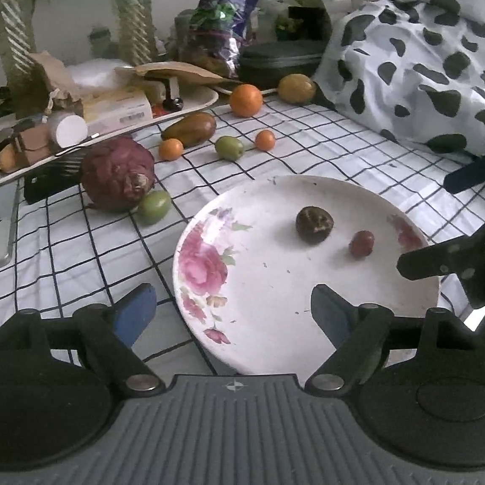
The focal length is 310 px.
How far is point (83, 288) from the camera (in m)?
0.25
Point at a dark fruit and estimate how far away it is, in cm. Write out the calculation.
Position in the image: (315, 224)
Opposite edges: (303, 241), (323, 209)
Size in the image = sqrt((323 - 303)**2 + (241 - 209)**2) = 38 px
Real size ~ 3.3 cm
Depth = focal length * real size / size in the image = 310 * 3.3 / 38 = 26.9 cm
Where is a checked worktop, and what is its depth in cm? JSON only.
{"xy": [68, 249], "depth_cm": 28.2}
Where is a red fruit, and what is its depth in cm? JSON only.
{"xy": [362, 243], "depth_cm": 24.4}
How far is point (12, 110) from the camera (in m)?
0.57
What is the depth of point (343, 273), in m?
0.24
